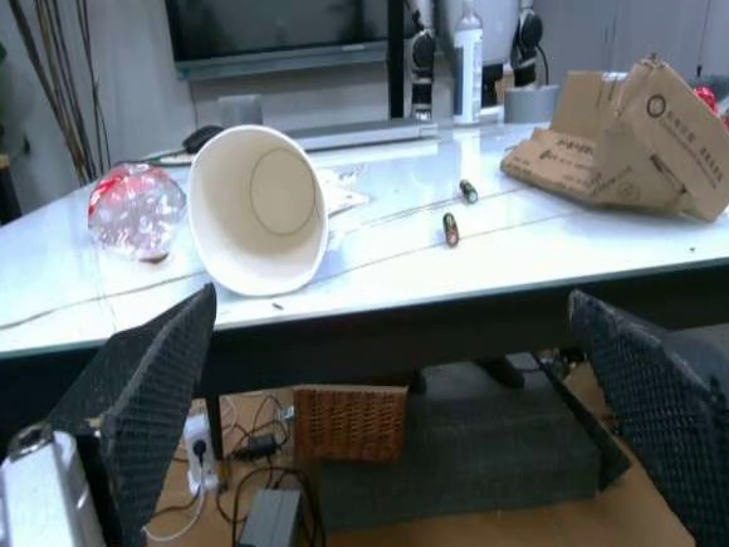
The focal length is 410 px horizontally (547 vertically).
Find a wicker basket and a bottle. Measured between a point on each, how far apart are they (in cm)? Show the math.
Wicker basket: at (345, 423), depth ≈ 108.7 cm
Bottle: at (468, 44), depth ≈ 79.3 cm
Offset in the image plane ≈ 67.3 cm
Depth offset = 108.7 - 79.3 = 29.4 cm
Total distance = √(offset in the image plane² + depth offset²) = √(67.3² + 29.4²) = 73.4 cm
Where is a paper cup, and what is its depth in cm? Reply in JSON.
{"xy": [255, 205], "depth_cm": 29.8}
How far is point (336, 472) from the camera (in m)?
1.114
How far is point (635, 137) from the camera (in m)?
0.304
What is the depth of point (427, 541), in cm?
107.6
